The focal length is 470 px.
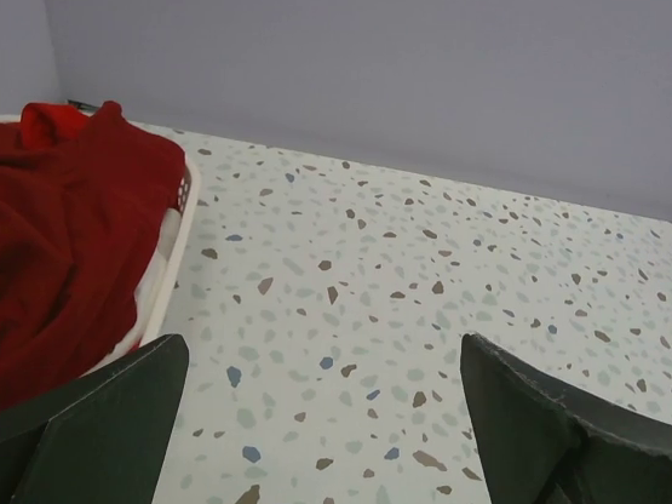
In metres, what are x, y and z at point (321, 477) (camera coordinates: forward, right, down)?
(0.372, -0.012, 0.181)

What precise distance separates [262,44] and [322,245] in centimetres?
29.7

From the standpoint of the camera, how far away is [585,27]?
2.136 feet

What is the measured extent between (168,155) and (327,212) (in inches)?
9.18

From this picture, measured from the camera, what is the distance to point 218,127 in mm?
732

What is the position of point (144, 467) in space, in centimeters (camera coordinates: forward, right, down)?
(11.5, -4.7, 5.3)

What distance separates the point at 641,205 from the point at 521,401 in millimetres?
952

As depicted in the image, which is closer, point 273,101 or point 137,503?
point 137,503

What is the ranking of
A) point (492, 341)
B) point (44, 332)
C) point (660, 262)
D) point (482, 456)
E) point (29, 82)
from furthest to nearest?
point (660, 262) > point (29, 82) > point (492, 341) > point (44, 332) > point (482, 456)

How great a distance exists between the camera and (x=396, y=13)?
63.1 cm

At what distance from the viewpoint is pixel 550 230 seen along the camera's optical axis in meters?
0.728

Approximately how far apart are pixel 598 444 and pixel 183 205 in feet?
1.435

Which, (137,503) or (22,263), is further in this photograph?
(22,263)

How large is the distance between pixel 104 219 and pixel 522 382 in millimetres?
315

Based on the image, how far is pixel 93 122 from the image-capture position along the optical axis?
39.7 cm

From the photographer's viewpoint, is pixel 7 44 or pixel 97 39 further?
pixel 97 39

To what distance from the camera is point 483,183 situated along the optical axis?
82.0cm

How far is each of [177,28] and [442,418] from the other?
58.2 centimetres

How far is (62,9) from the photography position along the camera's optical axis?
613 mm

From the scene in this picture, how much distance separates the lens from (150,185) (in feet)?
1.323

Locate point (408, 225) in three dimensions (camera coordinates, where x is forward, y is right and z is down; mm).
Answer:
(649, 100, -36)

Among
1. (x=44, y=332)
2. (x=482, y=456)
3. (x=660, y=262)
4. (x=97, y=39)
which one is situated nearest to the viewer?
(x=482, y=456)

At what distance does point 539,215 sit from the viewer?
754 millimetres
